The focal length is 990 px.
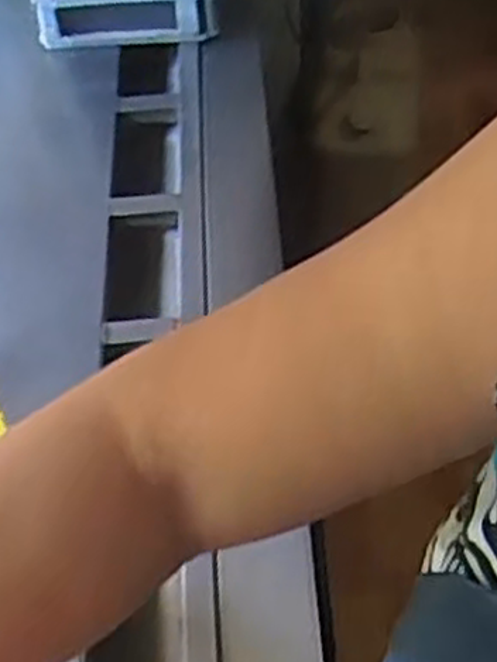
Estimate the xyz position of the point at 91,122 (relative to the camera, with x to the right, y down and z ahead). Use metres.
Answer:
(-0.204, -0.271, 1.268)

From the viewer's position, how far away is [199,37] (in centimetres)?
129.3

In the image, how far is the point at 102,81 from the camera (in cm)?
128.6

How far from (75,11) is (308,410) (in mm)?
1069

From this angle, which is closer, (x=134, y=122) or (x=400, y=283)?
(x=400, y=283)

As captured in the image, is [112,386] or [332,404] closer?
[332,404]

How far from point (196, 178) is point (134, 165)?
0.18 metres

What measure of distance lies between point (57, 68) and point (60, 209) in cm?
22.4

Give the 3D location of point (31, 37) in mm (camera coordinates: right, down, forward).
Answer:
(-296, -401, 1327)

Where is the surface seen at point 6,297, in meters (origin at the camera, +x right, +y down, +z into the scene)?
(-0.267, -0.038, 1.090)

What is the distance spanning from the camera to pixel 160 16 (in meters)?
1.27

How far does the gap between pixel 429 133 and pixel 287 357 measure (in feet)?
4.46

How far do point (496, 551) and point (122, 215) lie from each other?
84.5 centimetres

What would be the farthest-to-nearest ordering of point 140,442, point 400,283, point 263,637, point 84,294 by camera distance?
point 84,294 > point 263,637 > point 140,442 > point 400,283

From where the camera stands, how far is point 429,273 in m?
0.29

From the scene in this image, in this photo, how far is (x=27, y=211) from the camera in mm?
1216

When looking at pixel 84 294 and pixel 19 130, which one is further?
pixel 19 130

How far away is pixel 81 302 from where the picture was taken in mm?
1108

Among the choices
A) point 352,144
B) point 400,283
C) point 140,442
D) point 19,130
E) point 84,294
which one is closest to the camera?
point 400,283

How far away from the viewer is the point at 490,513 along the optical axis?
31.7 centimetres

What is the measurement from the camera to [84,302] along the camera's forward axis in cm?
110.8

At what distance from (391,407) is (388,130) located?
4.314ft

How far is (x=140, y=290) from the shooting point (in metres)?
1.12
